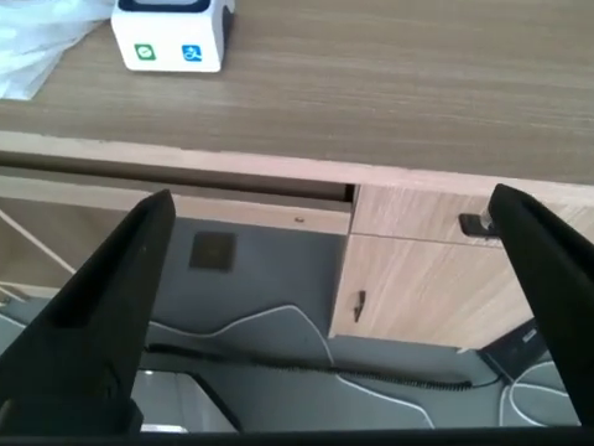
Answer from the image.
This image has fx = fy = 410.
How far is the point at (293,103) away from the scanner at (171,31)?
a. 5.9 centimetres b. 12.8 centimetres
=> b
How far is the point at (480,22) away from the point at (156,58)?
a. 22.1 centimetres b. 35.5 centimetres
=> b
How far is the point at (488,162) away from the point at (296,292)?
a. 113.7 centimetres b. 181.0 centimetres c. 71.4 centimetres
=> c
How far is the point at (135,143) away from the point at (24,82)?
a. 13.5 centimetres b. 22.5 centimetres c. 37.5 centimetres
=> a
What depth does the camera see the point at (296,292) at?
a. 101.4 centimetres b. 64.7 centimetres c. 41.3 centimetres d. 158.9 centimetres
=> a
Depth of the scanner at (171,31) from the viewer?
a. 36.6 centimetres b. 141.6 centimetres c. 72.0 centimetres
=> a
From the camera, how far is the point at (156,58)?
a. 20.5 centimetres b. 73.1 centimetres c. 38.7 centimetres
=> c
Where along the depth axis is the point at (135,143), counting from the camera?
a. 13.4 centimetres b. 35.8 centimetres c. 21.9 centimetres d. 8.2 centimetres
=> b
